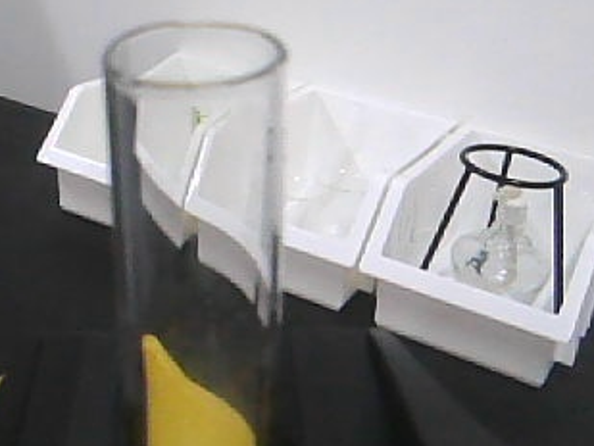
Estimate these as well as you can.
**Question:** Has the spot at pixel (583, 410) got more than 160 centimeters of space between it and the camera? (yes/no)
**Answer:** no

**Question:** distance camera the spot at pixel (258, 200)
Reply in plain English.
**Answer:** I'd say 10.5 centimeters.

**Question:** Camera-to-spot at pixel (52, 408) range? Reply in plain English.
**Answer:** The camera is 9.8 centimeters from the spot at pixel (52, 408).

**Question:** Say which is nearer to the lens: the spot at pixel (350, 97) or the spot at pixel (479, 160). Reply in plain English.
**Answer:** The spot at pixel (479, 160) is nearer the lens.

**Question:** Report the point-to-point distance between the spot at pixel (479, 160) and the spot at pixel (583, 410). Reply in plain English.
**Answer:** About 20.9 centimeters, straight-line.

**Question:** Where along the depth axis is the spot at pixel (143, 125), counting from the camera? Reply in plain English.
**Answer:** 10.1 centimeters or so.

